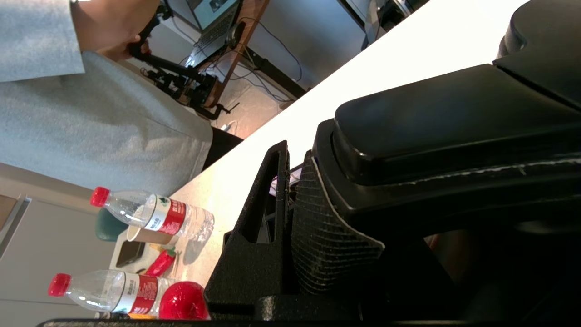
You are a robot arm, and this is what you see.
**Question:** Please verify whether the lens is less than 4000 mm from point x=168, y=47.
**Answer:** Yes

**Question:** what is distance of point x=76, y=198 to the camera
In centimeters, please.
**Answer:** Around 195.6 cm

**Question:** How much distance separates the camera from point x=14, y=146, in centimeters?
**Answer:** Around 61.1 cm

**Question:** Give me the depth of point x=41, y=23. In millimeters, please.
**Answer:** Around 512 mm

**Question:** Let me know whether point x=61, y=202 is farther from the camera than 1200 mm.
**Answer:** Yes

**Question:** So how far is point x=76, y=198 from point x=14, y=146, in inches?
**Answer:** Around 63.6 in

